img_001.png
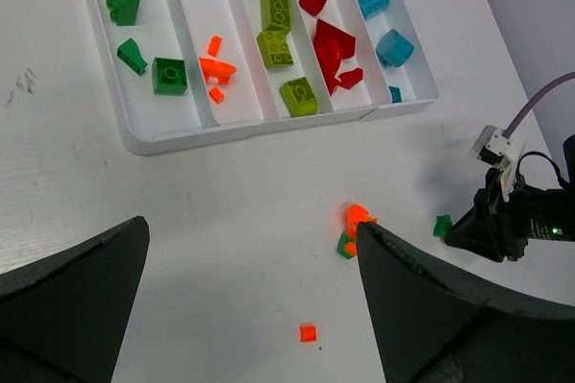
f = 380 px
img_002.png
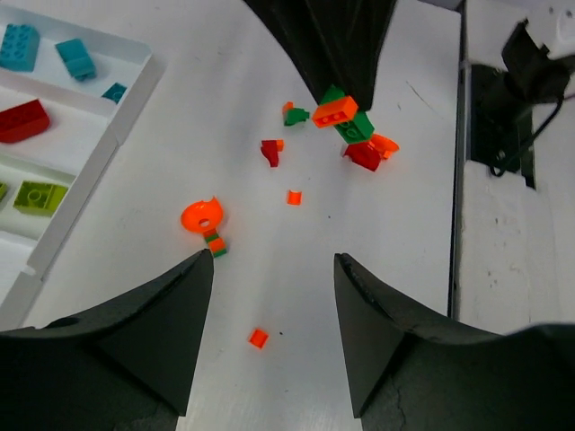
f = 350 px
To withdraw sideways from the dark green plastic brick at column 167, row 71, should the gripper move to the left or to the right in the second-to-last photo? right
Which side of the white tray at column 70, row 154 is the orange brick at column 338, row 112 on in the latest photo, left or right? right
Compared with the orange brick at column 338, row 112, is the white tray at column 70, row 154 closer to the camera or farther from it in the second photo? farther
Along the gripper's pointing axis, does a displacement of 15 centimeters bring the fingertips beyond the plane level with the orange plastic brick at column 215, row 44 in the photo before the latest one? no
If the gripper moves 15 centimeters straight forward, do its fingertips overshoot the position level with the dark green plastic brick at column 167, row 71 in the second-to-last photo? no
